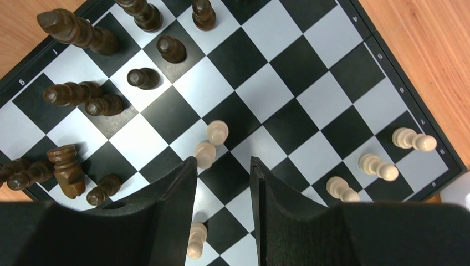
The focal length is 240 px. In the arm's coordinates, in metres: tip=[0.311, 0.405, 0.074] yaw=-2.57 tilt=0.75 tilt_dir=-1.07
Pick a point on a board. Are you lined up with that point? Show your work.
Board: at (302, 78)
Where the gripper would land if lowered straight down: (222, 152)
Error right in the picture ≈ 0.060 m
Error up in the picture ≈ 0.056 m
Picture right, in the arm's axes = (cos(yaw), sin(yaw)) = (cos(-2.57), sin(-2.57)) = (-0.841, -0.541)
Picture up, in the arm's axes = (-sin(yaw), cos(yaw)) = (0.541, -0.841)
Move = error right × picture right + error up × picture up = 0.060 × (-0.841, -0.541) + 0.056 × (0.541, -0.841) = (-0.020, -0.080) m
New position = tip + move = (0.311, 0.405) + (-0.020, -0.080) = (0.291, 0.325) m
Distance to move = √((-0.020)² + (-0.080)²) = 0.082 m
Lined up (within 0.02 m)? 0.082 ≥ 0.02, so no
